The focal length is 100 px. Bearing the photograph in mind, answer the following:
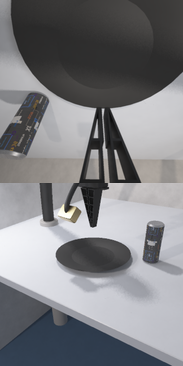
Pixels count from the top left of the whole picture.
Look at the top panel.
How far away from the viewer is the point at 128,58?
175 mm

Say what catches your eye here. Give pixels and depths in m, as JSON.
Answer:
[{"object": "can", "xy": [23, 127], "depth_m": 0.197}, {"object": "plate", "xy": [101, 47], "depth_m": 0.165}]

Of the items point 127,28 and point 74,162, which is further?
point 74,162

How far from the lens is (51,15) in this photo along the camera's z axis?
0.439ft

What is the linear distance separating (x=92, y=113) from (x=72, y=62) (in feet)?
0.581

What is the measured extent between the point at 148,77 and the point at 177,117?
0.204 meters

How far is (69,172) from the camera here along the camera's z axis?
2.433 ft

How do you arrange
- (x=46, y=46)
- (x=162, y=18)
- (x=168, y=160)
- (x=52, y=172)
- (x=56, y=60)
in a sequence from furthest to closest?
(x=52, y=172), (x=168, y=160), (x=56, y=60), (x=46, y=46), (x=162, y=18)

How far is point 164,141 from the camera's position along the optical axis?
437 millimetres

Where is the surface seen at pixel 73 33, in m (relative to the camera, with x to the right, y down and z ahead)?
(-0.027, -0.084, 0.152)

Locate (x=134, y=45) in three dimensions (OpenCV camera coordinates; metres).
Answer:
(0.065, -0.069, 0.160)

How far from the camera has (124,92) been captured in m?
0.227

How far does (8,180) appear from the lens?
2.648 feet

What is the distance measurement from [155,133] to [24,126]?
418 mm

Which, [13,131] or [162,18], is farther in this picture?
[13,131]

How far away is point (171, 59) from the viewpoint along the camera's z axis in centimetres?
16.3

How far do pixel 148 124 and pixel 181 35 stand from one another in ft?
0.921

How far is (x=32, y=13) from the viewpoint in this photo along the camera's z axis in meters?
0.130
